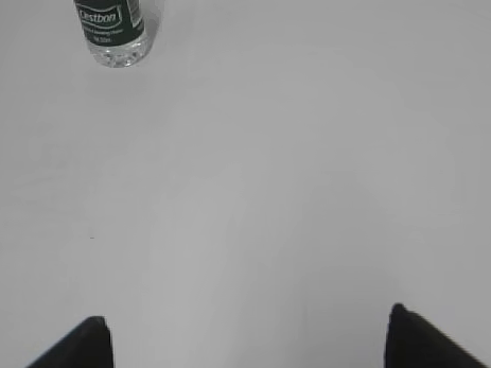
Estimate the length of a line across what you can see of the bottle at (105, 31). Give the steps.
Physical span ≈ 5.7 cm
Opposite edges: (85, 37), (144, 21)
Span in the image = sqrt((144 - 85)^2 + (37 - 21)^2) = 61 px
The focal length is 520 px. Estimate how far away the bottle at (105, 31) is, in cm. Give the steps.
Depth = focal length * physical span / span in the image = 520 * 5.7 / 61 = 48.6 cm
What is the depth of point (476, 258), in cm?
38.6
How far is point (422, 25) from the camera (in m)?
0.551
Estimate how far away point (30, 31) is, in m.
0.554
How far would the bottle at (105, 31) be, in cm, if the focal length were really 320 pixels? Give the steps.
Depth = focal length * physical span / span in the image = 320 * 5.7 / 61 = 29.9 cm
